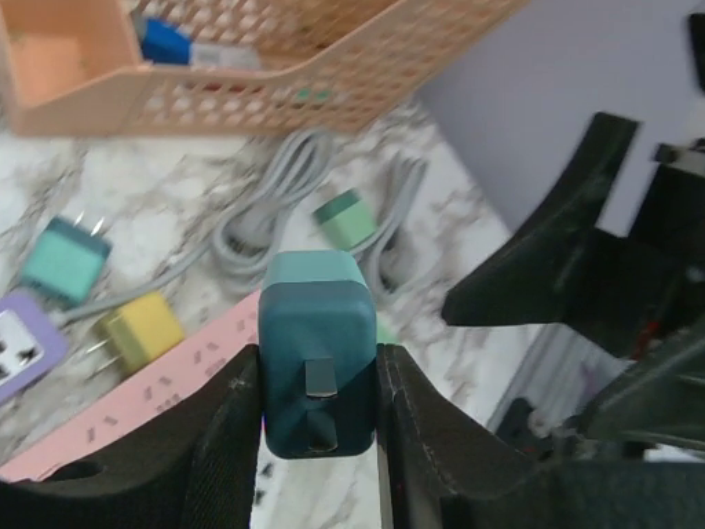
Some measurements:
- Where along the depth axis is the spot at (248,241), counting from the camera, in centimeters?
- 44.7 cm
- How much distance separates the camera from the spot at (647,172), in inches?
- 25.4 in
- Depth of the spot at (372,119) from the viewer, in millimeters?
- 585 mm
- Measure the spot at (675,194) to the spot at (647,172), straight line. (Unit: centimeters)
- 43.4 cm
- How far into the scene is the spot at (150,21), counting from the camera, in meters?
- 0.444 m
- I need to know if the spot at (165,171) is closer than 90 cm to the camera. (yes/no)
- yes
